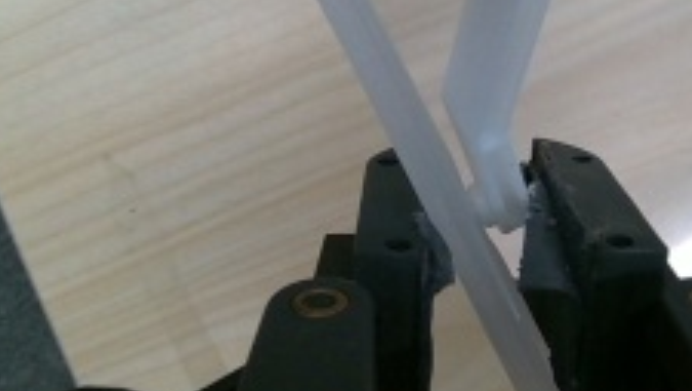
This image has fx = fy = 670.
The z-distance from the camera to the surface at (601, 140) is 16.9 cm.
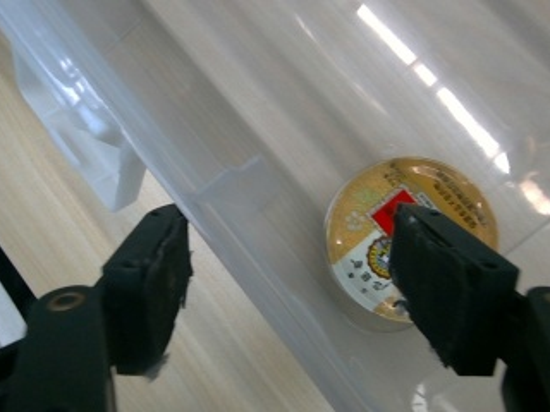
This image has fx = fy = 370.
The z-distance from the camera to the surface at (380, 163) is 15.8 cm.
